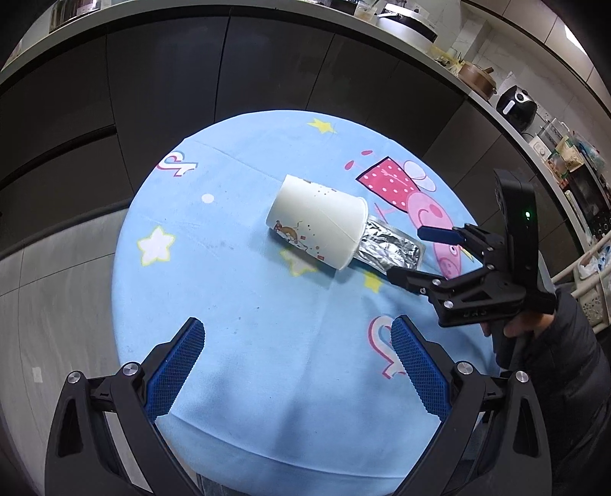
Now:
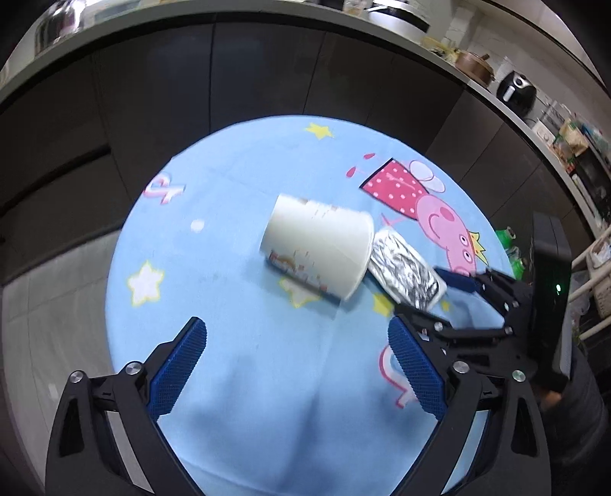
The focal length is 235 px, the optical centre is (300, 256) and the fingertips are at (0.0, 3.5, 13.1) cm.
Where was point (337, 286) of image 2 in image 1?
[333, 257]
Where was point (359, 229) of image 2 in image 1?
[355, 208]
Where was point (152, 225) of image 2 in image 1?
[165, 195]
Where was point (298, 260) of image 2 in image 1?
[300, 231]
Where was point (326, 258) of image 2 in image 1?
[325, 231]
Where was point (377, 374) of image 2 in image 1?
[366, 343]
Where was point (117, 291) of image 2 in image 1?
[125, 256]
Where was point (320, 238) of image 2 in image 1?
[321, 213]
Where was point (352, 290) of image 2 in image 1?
[346, 262]
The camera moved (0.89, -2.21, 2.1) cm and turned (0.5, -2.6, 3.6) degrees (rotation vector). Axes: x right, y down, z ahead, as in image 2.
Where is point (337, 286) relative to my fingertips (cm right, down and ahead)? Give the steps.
In image 1: (333, 257)
Lens distortion: small
Corrected for the turn = (333, 257) rotated by (-0.5, 2.6, -3.6) degrees = (344, 257)
Shift in y = 257 - 286 = -29 px
Pixels from centre = 257 - 256 = 1 px
Depth = (focal length × move down - pixels from centre × move ahead) / shift = (235 × (-2.21) - 1 × 2.1) / (-29) = (-519.35 - 2.1) / (-29) = -521.45 / (-29) = 18.0 cm
Right of the camera = (x - centre x) × depth / focal length = (337 - 300) × 18.0 / 235 = 2.8 cm
Down from the camera = (y - centre y) × depth / focal length = (286 - 256) × 18.0 / 235 = 2.3 cm
Offset = (right, down, depth) - fingertips = (2.8, 2.3, 18.0) - (0.0, 3.5, 13.1) = (2.8, -1.2, 4.9) cm
Between the fingers? no
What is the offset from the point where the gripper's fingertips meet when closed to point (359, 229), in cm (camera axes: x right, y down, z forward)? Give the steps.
In image 1: (355, 208)
Lens distortion: small
Corrected for the turn = (355, 208) rotated by (-0.5, 2.6, -3.6) degrees = (363, 206)
Shift in y = 206 - 229 = -23 px
Pixels from centre = 206 - 256 = -50 px
Depth = (focal length × move down - pixels from centre × move ahead) / shift = (235 × (-2.21) - (-50) × 2.1) / (-23) = (-519.35 - (-105)) / (-23) = -414.35 / (-23) = 18.0 cm
Right of the camera ≈ 4.6 cm
Down from the camera ≈ -2.2 cm
Offset = (right, down, depth) - fingertips = (4.6, -2.2, 18.0) - (0.0, 3.5, 13.1) = (4.6, -5.7, 4.9) cm
Between the fingers? no
